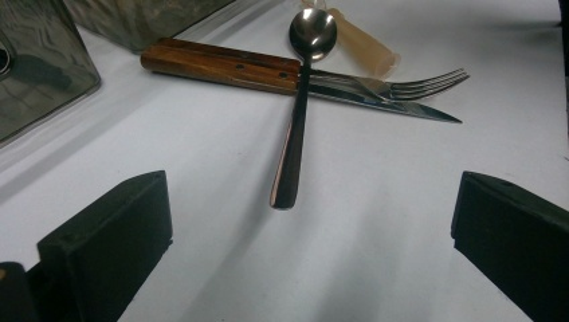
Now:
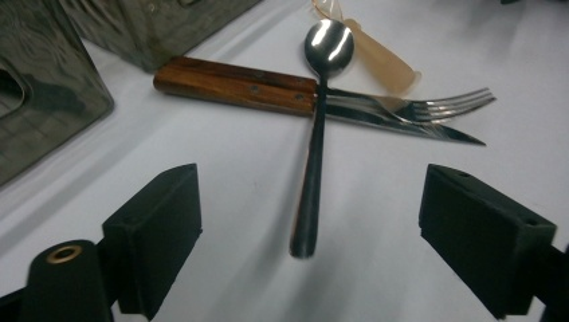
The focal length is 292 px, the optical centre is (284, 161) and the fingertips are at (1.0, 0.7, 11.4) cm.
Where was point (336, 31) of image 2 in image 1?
[319, 19]
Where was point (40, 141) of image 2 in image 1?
[24, 112]
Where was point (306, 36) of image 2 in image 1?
[291, 23]
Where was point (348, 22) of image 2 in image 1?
[331, 11]
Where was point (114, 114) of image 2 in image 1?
[101, 90]
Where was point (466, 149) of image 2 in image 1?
[444, 126]
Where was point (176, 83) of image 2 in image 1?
[163, 61]
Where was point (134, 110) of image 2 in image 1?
[121, 87]
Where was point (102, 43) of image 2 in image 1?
[91, 26]
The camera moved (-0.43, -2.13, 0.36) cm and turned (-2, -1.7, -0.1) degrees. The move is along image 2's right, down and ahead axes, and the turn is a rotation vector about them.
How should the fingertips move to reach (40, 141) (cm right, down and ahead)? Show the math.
In image 1: (24, 112)
Lens distortion: small
Corrected for the turn = (24, 112) rotated by (2, 1.7, 0.1) degrees = (38, 102)
Disparity in y = 102 - 141 = -39 px
Pixels from centre = 102 - 161 = -59 px
Depth = (focal length * move down - pixels from centre * move ahead) / disparity = (292 * (-2.13) - (-59) * 0.36) / (-39) = (-621.96 - (-21.24)) / (-39) = -600.72 / (-39) = 15.4 cm
Right of the camera = (x - centre x) * depth / focal length = (40 - 284) * 15.4 / 292 = -12.9 cm
Down from the camera = (y - centre y) * depth / focal length = (141 - 161) * 15.4 / 292 = -1.1 cm
From the fingertips = (right, down, depth) - fingertips = (-12.9, -1.1, 15.4) - (1.0, 0.7, 11.4) = (-13.9, -1.8, 4.0) cm
Between the fingers? no
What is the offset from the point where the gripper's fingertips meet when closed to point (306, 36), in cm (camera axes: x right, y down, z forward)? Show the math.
In image 1: (291, 23)
Lens distortion: small
Corrected for the turn = (291, 23) rotated by (2, 1.7, 0.1) degrees = (300, 10)
Disparity in y = 10 - 36 = -26 px
Pixels from centre = 10 - 161 = -151 px
Depth = (focal length * move down - pixels from centre * move ahead) / disparity = (292 * (-2.13) - (-151) * 0.36) / (-26) = (-621.96 - (-54.36)) / (-26) = -567.6 / (-26) = 21.8 cm
Right of the camera = (x - centre x) * depth / focal length = (306 - 284) * 21.8 / 292 = 1.6 cm
Down from the camera = (y - centre y) * depth / focal length = (36 - 161) * 21.8 / 292 = -9.3 cm
From the fingertips = (right, down, depth) - fingertips = (1.6, -9.3, 21.8) - (1.0, 0.7, 11.4) = (0.6, -10.0, 10.4) cm
Between the fingers? no
